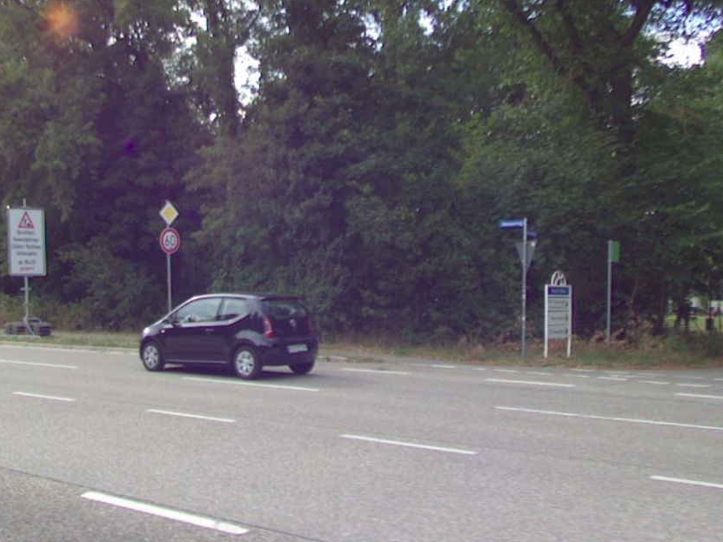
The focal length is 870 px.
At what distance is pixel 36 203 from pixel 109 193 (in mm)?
4082

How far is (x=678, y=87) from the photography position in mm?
23157

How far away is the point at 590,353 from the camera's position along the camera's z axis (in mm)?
22106

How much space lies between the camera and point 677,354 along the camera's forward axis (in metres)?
22.8

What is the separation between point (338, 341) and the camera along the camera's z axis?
13.9 metres

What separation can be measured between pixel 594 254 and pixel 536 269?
163cm

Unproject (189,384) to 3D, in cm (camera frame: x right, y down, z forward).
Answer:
(-281, 181, 1389)

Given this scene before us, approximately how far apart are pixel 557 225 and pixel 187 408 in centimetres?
1475

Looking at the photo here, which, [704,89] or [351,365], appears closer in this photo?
[351,365]

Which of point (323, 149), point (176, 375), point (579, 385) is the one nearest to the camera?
point (579, 385)

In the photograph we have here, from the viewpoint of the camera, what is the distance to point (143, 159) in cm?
3334

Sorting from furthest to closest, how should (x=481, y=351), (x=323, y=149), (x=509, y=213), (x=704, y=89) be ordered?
(x=704, y=89)
(x=509, y=213)
(x=323, y=149)
(x=481, y=351)

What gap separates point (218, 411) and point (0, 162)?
25.2m

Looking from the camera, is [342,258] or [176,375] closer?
[176,375]

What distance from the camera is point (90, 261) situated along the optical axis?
30984 millimetres

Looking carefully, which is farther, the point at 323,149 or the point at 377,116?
the point at 377,116

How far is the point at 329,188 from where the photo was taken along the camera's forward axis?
2361cm

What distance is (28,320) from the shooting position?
32.4 metres

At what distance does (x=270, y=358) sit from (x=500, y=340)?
437 inches

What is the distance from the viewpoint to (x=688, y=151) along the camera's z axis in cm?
2890

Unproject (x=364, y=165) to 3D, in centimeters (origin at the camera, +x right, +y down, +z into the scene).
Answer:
(3, -266, 2286)

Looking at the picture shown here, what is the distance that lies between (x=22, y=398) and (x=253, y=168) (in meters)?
13.4

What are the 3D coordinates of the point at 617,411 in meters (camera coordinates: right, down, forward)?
(3.10, 1.69, 11.17)
